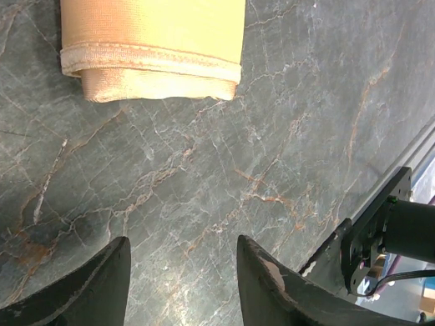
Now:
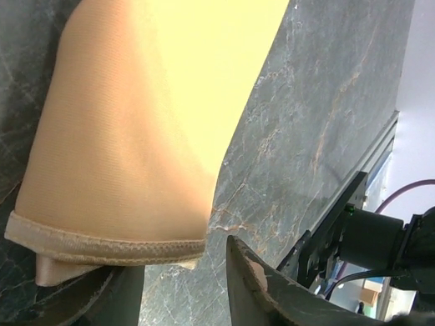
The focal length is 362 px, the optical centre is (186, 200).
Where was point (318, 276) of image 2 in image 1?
[362, 263]
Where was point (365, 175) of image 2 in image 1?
[408, 170]
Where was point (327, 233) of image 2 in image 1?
[369, 222]
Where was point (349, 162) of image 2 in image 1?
[388, 155]
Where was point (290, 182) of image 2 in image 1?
[325, 165]
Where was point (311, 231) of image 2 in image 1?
[351, 219]
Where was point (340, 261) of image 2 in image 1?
[386, 253]
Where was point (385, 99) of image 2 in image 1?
[424, 96]
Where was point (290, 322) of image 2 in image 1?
on the gripper
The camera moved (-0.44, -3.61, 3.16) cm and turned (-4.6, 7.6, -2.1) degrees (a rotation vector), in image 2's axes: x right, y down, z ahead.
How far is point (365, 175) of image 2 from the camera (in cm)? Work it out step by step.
Match in image 1: (408, 170)
Lens distortion: small
With the camera's turn undone = (408, 170) rotated by (4.6, -7.6, 2.1) degrees = (349, 150)
Parallax in y = 150 − 175 = -25 px
Pixels from centre = 150 − 200 = -50 px
Depth = (focal length × move down − pixels from centre × move ahead) ÷ parallax = (362 × (-3.61) − (-50) × 3.16) ÷ (-25) = (-1306.82 − (-158)) ÷ (-25) = -1148.82 ÷ (-25) = 46.0 cm
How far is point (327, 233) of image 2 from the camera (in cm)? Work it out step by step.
Match in image 1: (369, 222)
Lens distortion: small
With the camera's turn undone = (369, 222) rotated by (4.6, -7.6, 2.1) degrees = (312, 198)
Parallax in y = 198 − 233 = -35 px
Pixels from centre = 198 − 200 = -2 px
Depth = (focal length × move down − pixels from centre × move ahead) ÷ parallax = (362 × (-3.61) − (-2) × 3.16) ÷ (-35) = (-1306.82 − (-6.32)) ÷ (-35) = -1300.5 ÷ (-35) = 37.2 cm
